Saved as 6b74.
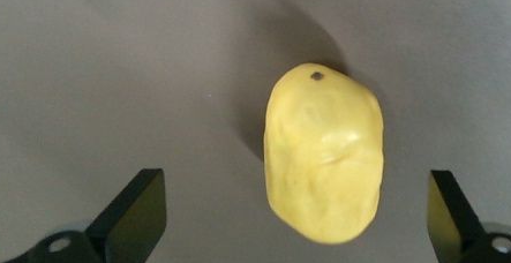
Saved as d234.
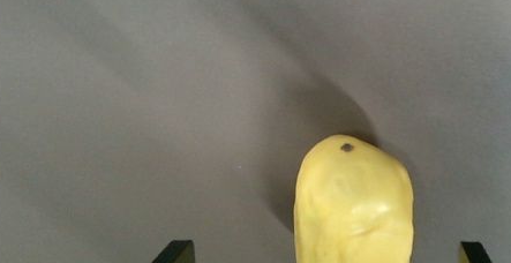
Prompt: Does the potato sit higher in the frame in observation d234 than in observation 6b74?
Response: No

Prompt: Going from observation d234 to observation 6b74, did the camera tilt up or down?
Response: Down

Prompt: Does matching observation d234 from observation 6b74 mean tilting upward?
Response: Yes

